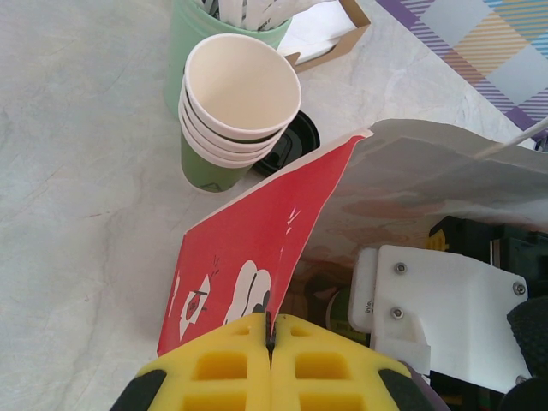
which nearer pixel (15, 121) vs pixel (482, 210): pixel (482, 210)
more remote of pixel (79, 394) and pixel (92, 45): pixel (92, 45)
far object pixel (106, 29) vs pixel (175, 360): pixel (106, 29)
pixel (350, 54) range from camera: 533 millimetres
Euclidean distance pixel (92, 45) to pixel (175, 360): 434 millimetres
Euclidean pixel (79, 394)–pixel (15, 121): 267 millimetres
